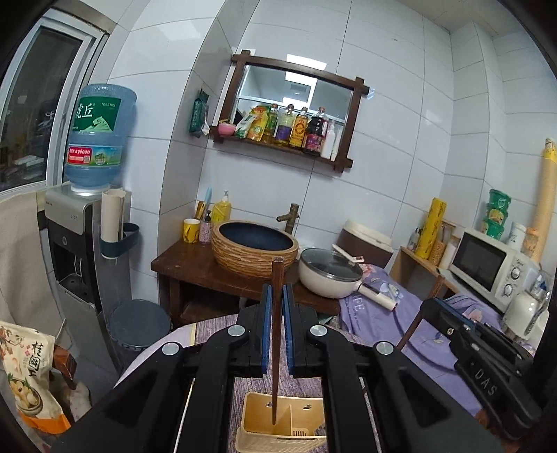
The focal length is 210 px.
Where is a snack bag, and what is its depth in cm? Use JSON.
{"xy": [256, 131], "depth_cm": 96.6}
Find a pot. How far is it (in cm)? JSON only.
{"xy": [326, 273], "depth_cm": 79.2}
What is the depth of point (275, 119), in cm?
96.3
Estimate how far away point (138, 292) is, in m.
0.877
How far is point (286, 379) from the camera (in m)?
0.427
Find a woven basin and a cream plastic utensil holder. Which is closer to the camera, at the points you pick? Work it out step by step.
Woven basin: at (244, 247), depth ≈ 77.6 cm
Cream plastic utensil holder: at (298, 415), depth ≈ 25.9 cm
Compare the depths: 25.9 < 77.6
Answer: cream plastic utensil holder
